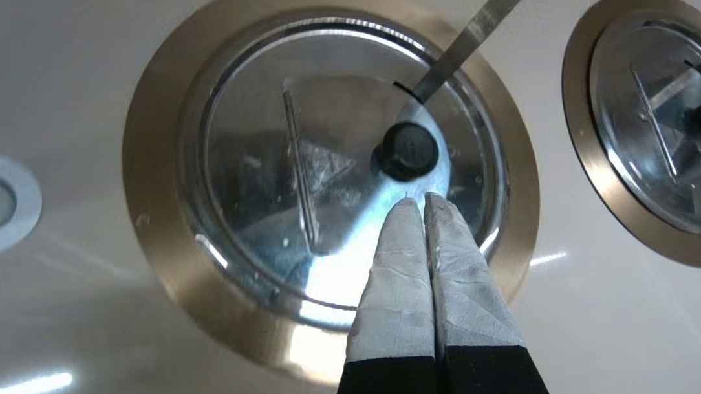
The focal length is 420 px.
In a horizontally flipped copy of this photo, which side would the lid be on compared with the black knob, right or left?
left
If the lid were mistakenly moved to exactly where the black knob is, would it shift to the right or left?
left
